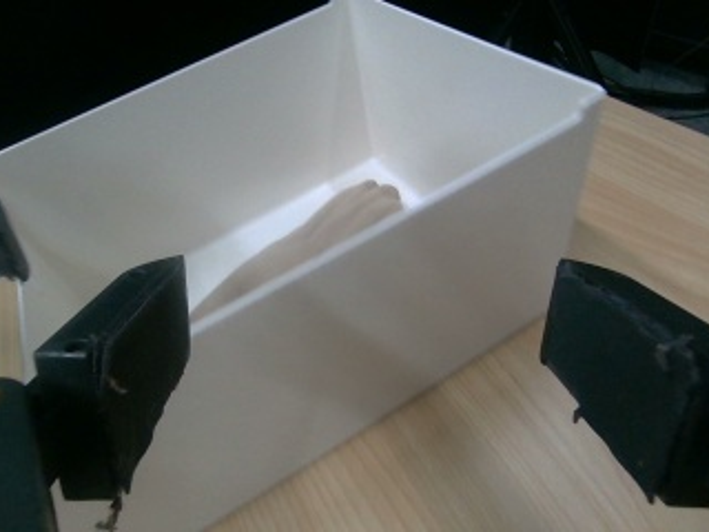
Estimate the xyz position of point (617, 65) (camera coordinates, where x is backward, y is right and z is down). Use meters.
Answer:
(-1.511, 0.789, -0.607)

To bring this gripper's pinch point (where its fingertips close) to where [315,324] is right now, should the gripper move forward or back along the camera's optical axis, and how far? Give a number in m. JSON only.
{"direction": "forward", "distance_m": 0.079}

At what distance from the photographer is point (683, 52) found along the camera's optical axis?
132.4cm

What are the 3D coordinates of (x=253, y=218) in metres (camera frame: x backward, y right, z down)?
(-0.399, -0.085, -0.040)

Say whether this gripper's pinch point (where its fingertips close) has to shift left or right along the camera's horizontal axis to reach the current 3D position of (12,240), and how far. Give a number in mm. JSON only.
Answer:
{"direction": "left", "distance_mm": 99}

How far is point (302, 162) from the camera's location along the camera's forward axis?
0.398m

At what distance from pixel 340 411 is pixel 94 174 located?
224 millimetres

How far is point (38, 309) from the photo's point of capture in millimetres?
265

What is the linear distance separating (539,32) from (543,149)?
1.400m

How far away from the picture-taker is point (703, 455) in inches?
2.75

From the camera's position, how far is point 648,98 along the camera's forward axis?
4.544ft

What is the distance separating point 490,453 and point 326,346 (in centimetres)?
11.7

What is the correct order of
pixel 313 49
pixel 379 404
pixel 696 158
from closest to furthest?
pixel 379 404 < pixel 313 49 < pixel 696 158

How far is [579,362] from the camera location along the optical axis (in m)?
0.087

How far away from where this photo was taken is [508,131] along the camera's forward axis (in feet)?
0.863

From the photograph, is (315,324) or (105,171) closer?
(315,324)

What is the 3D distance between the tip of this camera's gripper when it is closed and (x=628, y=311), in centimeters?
5.5

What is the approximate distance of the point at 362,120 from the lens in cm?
40.5

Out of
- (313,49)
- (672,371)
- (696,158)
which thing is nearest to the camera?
(672,371)

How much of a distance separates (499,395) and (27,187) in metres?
0.315

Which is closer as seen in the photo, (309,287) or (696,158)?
(309,287)

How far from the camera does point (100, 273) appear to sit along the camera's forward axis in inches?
13.60

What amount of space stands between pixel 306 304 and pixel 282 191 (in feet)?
0.778

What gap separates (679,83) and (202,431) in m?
1.671

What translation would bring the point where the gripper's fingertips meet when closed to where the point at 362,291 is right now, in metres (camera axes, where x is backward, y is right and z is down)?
(-0.081, 0.003, 0.002)

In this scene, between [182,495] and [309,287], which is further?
[182,495]

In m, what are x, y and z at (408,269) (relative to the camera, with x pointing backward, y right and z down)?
(-0.201, 0.022, 0.001)
